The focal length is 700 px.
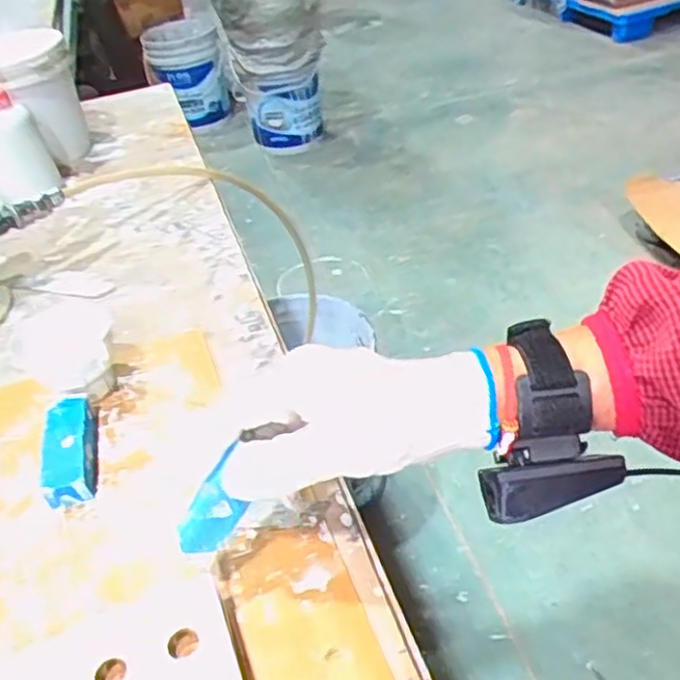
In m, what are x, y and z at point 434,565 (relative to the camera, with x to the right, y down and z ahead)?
(0.165, 0.393, 1.217)

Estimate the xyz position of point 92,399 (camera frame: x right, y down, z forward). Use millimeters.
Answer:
(-168, 40, 478)

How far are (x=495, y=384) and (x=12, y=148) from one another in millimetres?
650

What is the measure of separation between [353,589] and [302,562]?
0.102 feet

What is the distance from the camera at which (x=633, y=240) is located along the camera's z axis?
6.503 feet

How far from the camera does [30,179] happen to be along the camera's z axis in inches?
31.84

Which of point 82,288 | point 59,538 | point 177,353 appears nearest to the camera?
point 59,538

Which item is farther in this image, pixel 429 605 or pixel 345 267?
pixel 345 267

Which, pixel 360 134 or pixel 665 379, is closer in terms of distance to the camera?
pixel 665 379

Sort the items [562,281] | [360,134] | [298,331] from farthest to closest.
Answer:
[360,134]
[562,281]
[298,331]

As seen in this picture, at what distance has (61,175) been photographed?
813mm

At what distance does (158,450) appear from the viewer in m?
0.437

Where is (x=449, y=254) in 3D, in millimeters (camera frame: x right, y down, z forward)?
(312, -243, 1997)

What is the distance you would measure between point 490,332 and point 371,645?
139.5cm

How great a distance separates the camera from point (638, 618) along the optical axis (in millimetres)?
1125

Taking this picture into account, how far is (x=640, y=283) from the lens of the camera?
0.321 metres

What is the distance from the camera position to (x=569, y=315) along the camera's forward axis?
176.2cm

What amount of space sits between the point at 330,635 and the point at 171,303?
322 mm

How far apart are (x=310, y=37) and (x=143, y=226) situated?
86.70 inches

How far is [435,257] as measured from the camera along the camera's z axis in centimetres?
199.8

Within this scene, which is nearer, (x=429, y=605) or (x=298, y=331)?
(x=429, y=605)

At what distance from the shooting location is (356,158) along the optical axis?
2.620 meters

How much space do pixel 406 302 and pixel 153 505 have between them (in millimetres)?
1466
